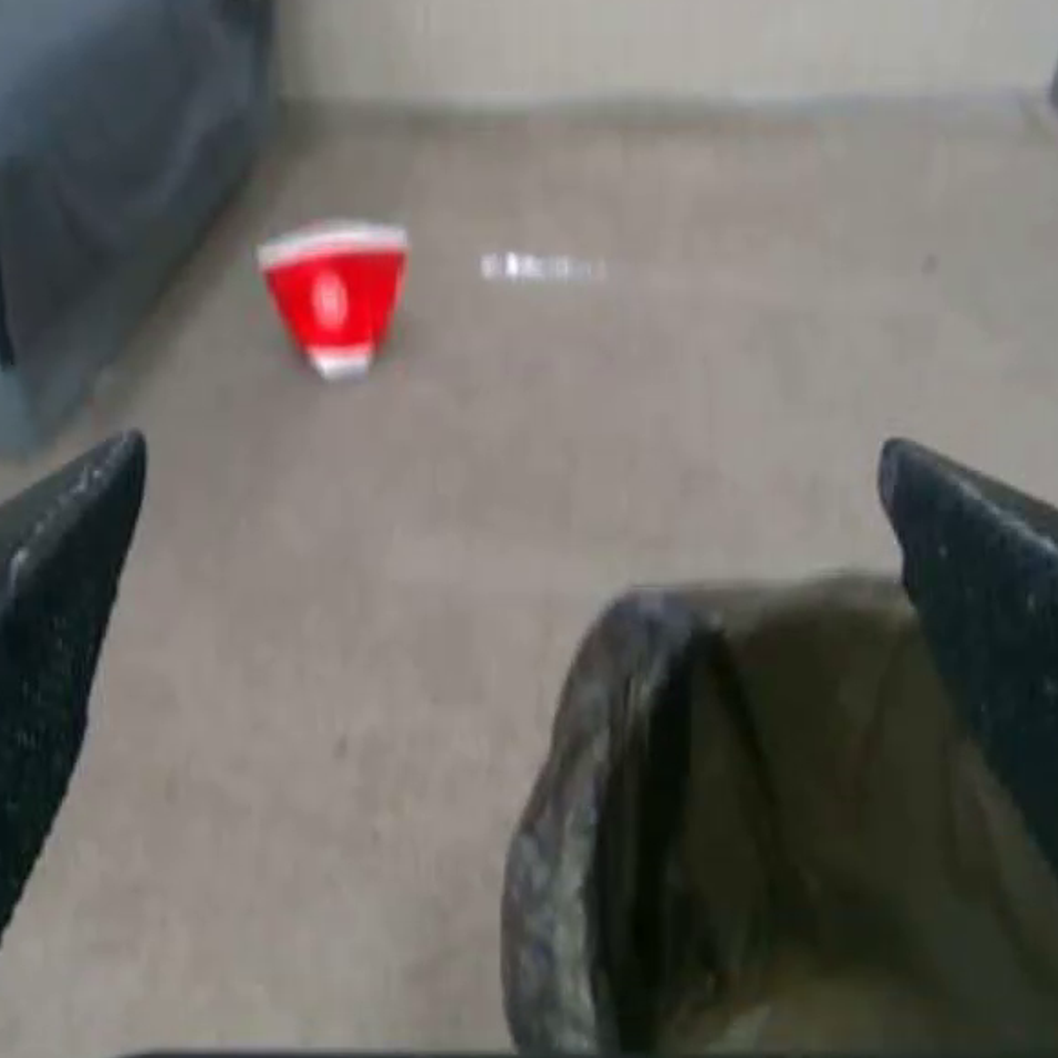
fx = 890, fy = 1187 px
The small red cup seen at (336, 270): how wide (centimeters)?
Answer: 12.3 cm
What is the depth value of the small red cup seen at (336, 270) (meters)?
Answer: 0.901 m
